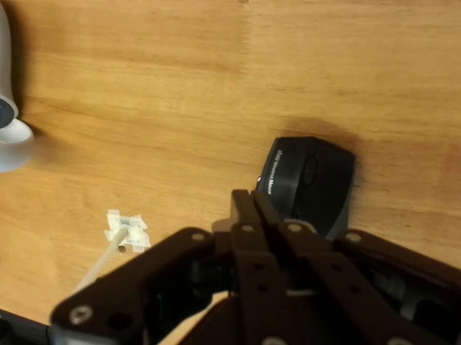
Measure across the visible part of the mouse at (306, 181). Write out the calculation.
Actual size ≈ 6.1 cm
Endpoints: (264, 164), (349, 199)
Size in the image = √((349 - 264)² + (199 - 164)²) = 92 px
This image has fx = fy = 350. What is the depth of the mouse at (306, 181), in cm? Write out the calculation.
Distance = focal length · actual size / size in the image = 350 · 6.1 / 92 = 23.2 cm
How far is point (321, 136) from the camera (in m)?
0.246
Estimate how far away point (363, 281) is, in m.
0.091
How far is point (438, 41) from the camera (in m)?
0.203
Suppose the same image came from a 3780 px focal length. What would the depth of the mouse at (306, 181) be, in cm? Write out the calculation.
Distance = focal length · actual size / size in the image = 3780 · 6.1 / 92 = 250.6 cm
